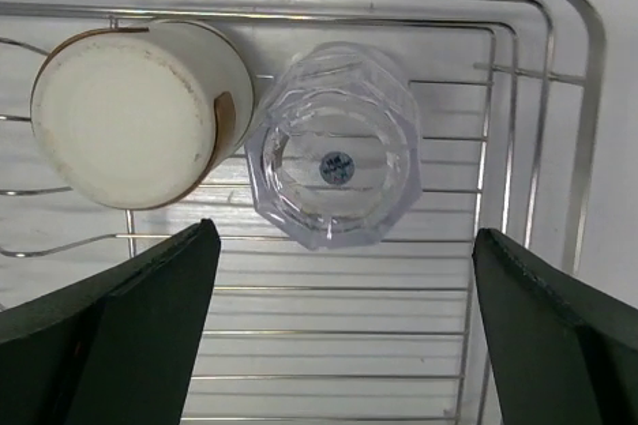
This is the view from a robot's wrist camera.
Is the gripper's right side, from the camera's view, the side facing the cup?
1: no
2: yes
1
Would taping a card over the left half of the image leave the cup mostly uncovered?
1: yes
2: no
2
